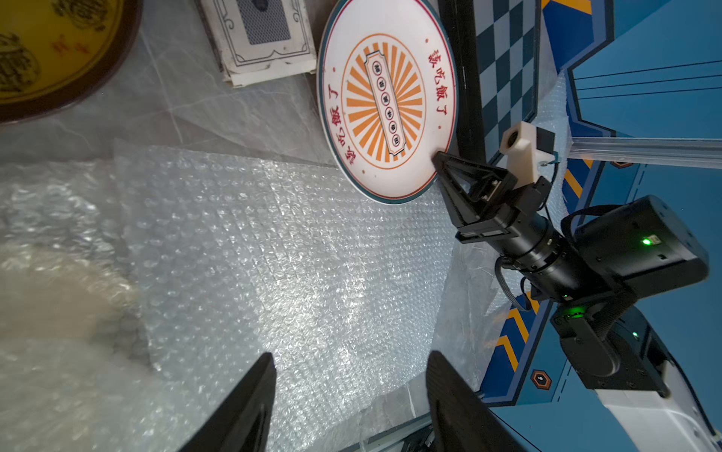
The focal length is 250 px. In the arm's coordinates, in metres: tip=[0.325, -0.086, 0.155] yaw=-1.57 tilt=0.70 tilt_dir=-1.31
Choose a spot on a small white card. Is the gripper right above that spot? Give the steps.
Small white card: at (261, 39)
Spot straight below the gripper: (241, 248)
Error right in the image: about 0.022 m
Error up in the image: about 0.130 m
Image right, in the arm's axes = (cos(yaw), sin(yaw)) = (cos(-1.57), sin(-1.57)) = (0.001, -1.000)
Image up, in the arm's axes = (-sin(yaw), cos(yaw)) = (1.000, 0.001)
Move = error right * image right + error up * image up = 0.022 * (0.001, -1.000) + 0.130 * (1.000, 0.001) = (0.130, -0.022) m
Goal = tip + move = (0.325, -0.086) + (0.130, -0.022) = (0.455, -0.108) m
Length of the move = sqrt(0.130^2 + (-0.022)^2) = 0.132 m
Lined up (within 0.02 m)? 0.132 >= 0.02, so no
